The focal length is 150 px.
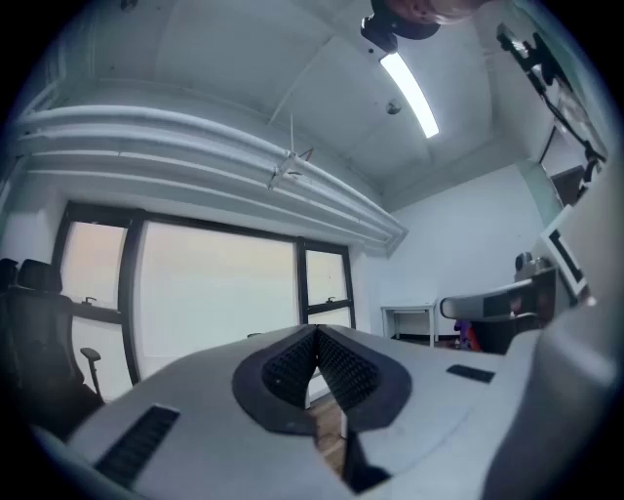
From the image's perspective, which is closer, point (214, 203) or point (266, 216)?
point (214, 203)

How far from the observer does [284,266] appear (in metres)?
1.715

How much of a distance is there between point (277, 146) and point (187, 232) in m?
1.114

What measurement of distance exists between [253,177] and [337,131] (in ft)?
5.200

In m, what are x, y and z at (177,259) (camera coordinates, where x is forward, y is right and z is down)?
(1.025, -1.207, 0.074)

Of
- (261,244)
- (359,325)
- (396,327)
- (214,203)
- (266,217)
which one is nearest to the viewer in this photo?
(214,203)

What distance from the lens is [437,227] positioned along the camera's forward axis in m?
2.106

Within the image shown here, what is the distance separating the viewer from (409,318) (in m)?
2.277

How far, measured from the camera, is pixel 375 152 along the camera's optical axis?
7.028ft

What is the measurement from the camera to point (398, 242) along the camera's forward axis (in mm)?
2678

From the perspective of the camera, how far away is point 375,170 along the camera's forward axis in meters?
2.556

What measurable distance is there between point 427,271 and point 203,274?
124.80 inches

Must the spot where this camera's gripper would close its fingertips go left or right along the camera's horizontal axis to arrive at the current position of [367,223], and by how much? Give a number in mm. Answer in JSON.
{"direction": "right", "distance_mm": 812}

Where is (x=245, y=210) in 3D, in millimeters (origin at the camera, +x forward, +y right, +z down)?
(1204, -608, -359)

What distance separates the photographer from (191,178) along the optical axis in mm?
928

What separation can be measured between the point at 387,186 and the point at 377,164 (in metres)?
0.719

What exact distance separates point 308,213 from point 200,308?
1469 mm

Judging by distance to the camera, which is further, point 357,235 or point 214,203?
point 357,235

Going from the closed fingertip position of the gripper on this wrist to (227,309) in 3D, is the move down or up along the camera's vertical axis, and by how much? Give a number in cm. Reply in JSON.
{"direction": "down", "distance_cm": 49.1}

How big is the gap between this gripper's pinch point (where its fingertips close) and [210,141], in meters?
1.126

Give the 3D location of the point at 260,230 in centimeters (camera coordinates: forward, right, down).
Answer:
(156.1, -58.7, -22.2)

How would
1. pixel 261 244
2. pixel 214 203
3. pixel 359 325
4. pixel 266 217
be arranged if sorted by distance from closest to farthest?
pixel 214 203
pixel 266 217
pixel 261 244
pixel 359 325

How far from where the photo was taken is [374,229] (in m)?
2.347

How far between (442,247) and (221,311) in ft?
10.490

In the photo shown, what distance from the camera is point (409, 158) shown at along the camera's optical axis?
7.241 feet

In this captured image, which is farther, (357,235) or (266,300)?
(357,235)

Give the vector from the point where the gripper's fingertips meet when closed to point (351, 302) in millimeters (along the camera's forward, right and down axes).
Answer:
(2080, 584, 753)
